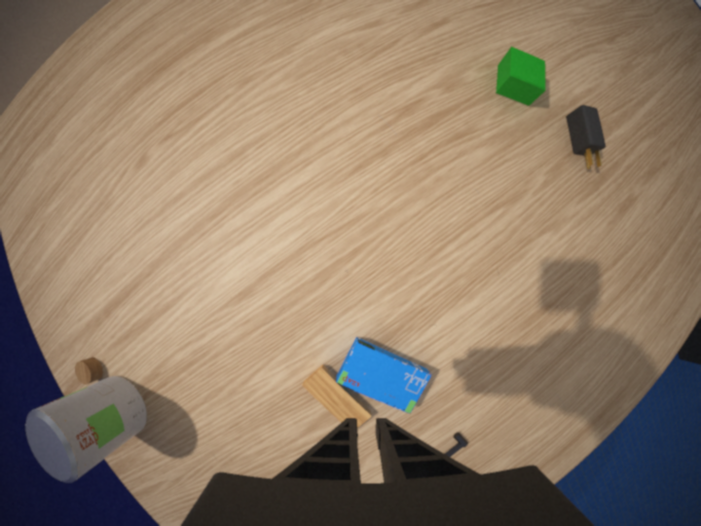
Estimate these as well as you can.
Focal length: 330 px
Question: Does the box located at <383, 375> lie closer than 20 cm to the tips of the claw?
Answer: Yep

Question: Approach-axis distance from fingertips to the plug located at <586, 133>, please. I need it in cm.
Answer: 11 cm

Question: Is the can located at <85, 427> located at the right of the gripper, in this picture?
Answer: Nope

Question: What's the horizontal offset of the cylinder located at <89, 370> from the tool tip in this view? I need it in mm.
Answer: Left by 274 mm

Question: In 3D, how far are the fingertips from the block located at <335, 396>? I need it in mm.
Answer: 138 mm

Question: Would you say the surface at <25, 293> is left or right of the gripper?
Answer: Left

